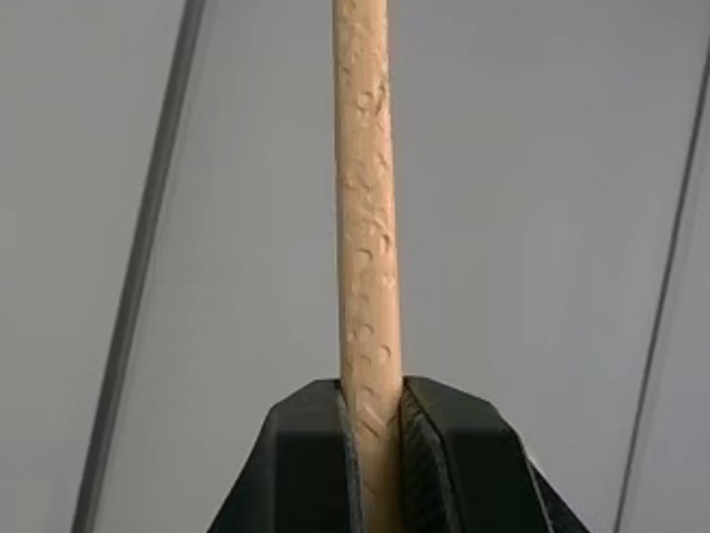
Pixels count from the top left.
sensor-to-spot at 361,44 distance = 102 millimetres.
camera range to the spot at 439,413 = 82 millimetres.
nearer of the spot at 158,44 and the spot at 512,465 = The spot at 512,465.
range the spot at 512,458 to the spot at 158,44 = 860 millimetres.
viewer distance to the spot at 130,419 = 877 millimetres.
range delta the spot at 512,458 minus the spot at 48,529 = -746 millimetres.
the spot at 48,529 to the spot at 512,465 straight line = 850 millimetres.
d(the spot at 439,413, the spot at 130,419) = 845 millimetres.
